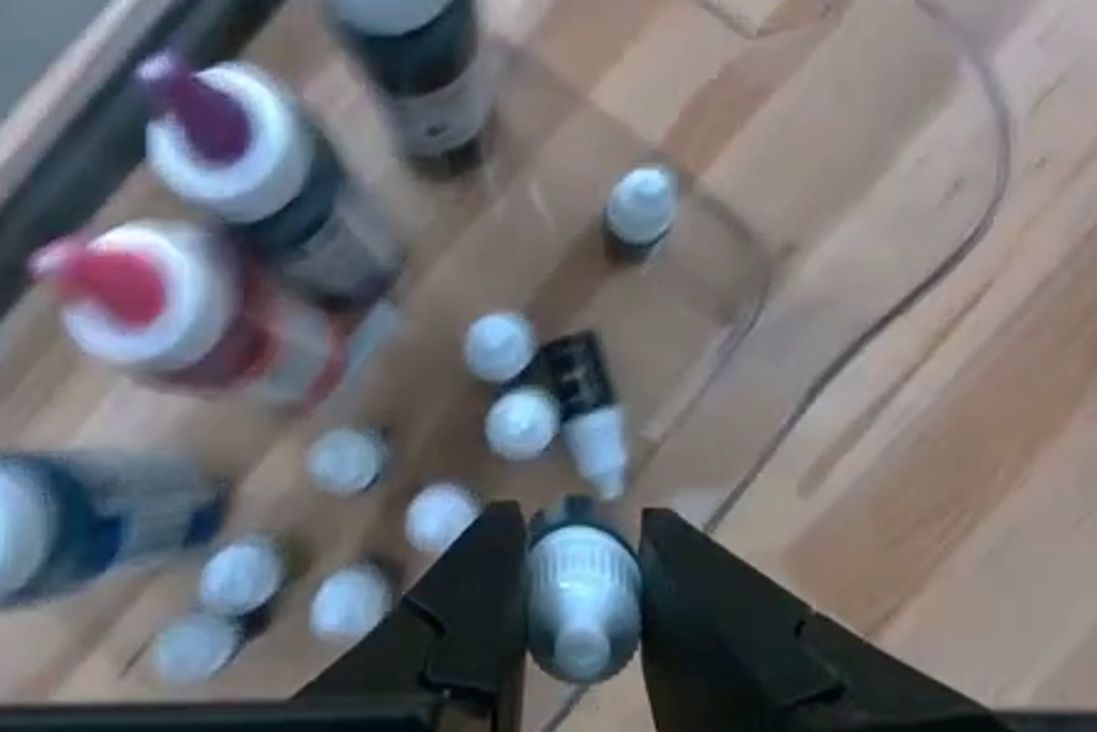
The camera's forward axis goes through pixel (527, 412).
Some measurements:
Along the camera axes (x right, y down, z forward), how far is the small white-capped bottle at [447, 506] from the camera in each direction? Give signed values in mm.
Answer:
-20, 25, 207
